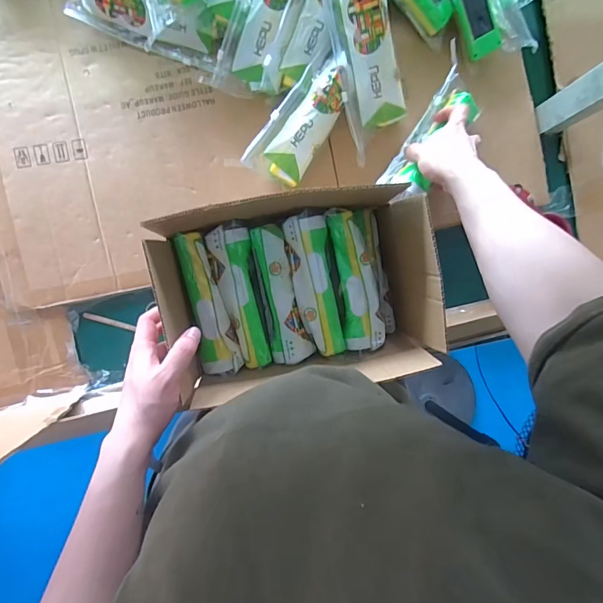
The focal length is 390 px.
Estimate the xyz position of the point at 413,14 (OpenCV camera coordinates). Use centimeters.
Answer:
(15.6, -40.2, 54.8)

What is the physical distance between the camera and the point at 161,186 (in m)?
0.547

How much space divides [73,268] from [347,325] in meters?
0.385

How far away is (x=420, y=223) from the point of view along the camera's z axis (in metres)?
0.395

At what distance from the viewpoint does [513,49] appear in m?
0.547

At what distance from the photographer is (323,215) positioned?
454 millimetres

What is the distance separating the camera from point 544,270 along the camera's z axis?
1.050 feet

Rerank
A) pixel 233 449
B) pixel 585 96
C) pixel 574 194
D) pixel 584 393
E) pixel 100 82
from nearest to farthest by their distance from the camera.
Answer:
pixel 584 393
pixel 233 449
pixel 585 96
pixel 100 82
pixel 574 194

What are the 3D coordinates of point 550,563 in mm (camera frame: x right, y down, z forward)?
(99, 104, 156)

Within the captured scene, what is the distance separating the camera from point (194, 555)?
210 millimetres

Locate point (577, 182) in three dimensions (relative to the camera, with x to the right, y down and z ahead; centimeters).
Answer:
(41.6, -17.9, 59.0)

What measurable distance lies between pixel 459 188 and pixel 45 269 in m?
0.533

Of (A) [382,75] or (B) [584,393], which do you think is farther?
(A) [382,75]

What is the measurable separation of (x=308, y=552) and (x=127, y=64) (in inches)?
24.54

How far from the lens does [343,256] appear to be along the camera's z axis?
46.4cm

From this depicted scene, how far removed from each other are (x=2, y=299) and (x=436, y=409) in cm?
119.2

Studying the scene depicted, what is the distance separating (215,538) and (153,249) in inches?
10.31

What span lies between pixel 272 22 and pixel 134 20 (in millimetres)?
186

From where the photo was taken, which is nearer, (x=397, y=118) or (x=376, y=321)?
(x=376, y=321)

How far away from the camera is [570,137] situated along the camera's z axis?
579 millimetres

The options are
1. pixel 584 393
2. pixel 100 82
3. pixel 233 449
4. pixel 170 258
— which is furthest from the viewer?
pixel 100 82

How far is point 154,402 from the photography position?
1.172 feet
